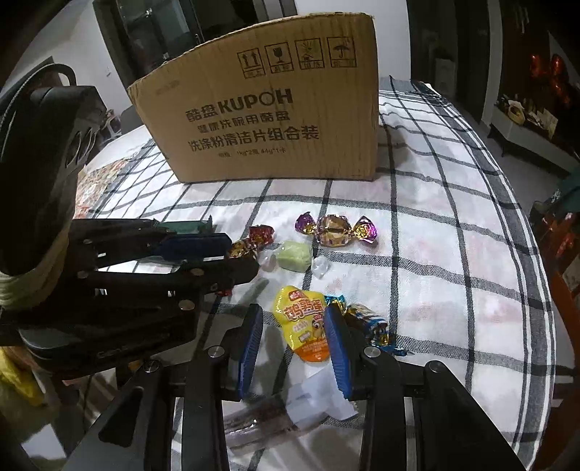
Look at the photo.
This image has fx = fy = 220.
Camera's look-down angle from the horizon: 51 deg
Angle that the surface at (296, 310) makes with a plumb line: 84 deg
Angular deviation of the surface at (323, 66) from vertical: 1 deg
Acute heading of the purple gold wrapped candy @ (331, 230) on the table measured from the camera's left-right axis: 12 deg
